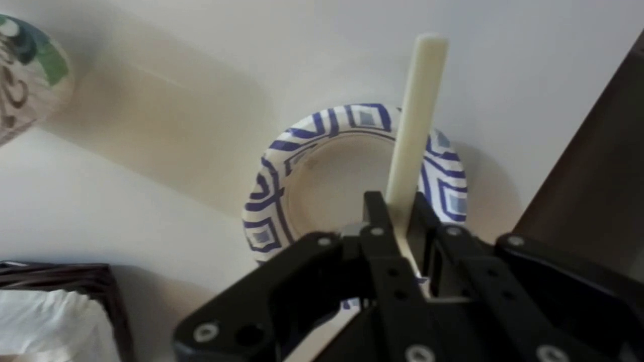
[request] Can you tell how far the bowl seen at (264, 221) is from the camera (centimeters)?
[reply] about 24.2 cm
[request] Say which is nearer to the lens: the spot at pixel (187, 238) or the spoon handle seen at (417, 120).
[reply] the spoon handle seen at (417, 120)
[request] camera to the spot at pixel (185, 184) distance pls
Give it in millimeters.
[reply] about 262 mm
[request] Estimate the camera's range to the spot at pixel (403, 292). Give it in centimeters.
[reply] about 9.0 cm
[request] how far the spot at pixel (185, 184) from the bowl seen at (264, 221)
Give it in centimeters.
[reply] about 6.7 cm
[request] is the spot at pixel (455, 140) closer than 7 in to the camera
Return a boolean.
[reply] false
